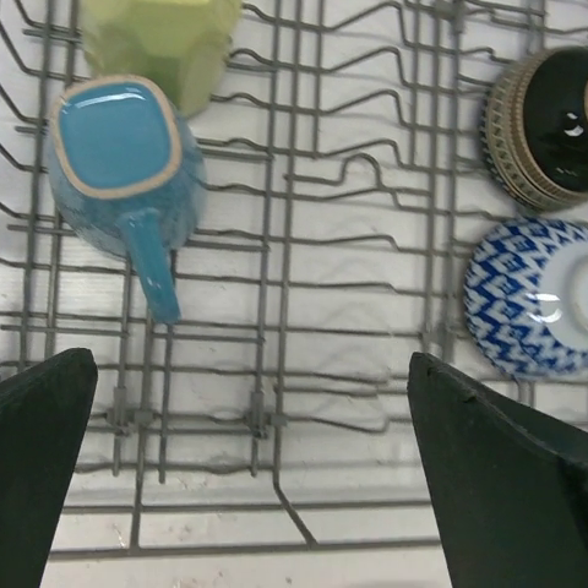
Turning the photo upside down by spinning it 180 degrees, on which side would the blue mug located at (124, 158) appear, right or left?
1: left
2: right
2

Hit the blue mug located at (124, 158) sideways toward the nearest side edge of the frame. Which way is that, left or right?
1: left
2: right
1

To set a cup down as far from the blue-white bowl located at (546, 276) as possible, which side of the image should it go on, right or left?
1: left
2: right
1

